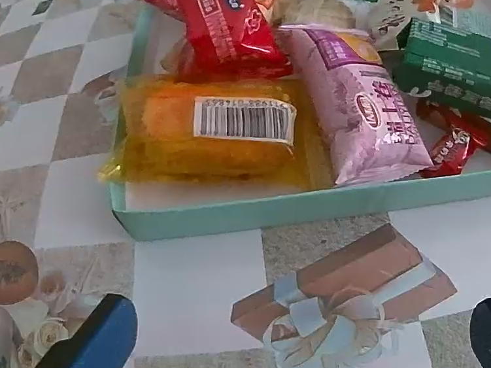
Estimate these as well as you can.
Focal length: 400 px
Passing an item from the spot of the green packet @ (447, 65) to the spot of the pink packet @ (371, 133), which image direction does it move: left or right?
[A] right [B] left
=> [B] left
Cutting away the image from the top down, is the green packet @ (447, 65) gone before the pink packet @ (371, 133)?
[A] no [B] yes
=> [B] yes
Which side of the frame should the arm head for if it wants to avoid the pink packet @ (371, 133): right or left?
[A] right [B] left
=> [B] left
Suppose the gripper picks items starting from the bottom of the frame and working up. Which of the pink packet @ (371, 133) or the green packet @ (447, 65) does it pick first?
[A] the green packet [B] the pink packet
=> [B] the pink packet
